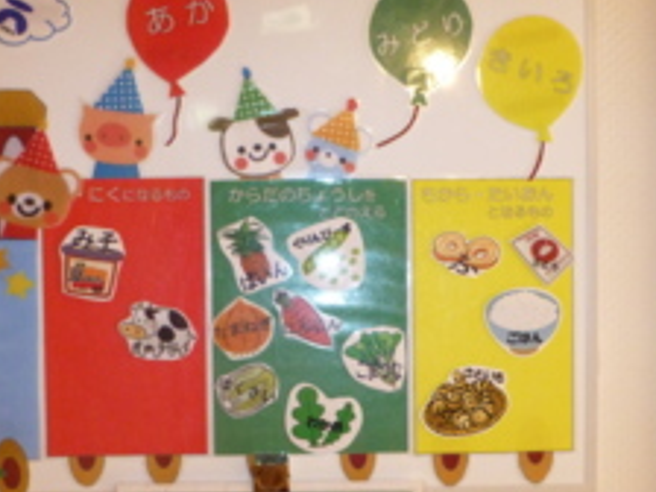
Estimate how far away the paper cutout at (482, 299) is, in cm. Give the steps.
Edges: (492, 180), (492, 451)
Real size ≈ 27.7 cm
Apparent size = 451 - 180 = 271 px
Focal length ≈ 740 px
Distance from the camera = focal length × real size / apparent size = 740 × 27.7 / 271 = 75.6 cm
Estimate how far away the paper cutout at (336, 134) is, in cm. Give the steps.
Edges: (347, 98), (347, 177)
Real size ≈ 7.9 cm
Apparent size = 177 - 98 = 79 px
Distance from the camera = focal length × real size / apparent size = 740 × 7.9 / 79 = 74.0 cm
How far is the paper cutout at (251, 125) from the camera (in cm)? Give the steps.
Edges: (212, 119), (279, 175)
Real size ≈ 8.8 cm
Apparent size = √((279 - 212)² + (175 - 119)²) = 87 px
Distance from the camera = focal length × real size / apparent size = 740 × 8.8 / 87 = 74.9 cm
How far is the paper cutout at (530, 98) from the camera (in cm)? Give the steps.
Edges: (541, 16), (528, 178)
Real size ≈ 16.5 cm
Apparent size = √((541 - 528)² + (178 - 16)²) = 163 px
Distance from the camera = focal length × real size / apparent size = 740 × 16.5 / 163 = 74.9 cm
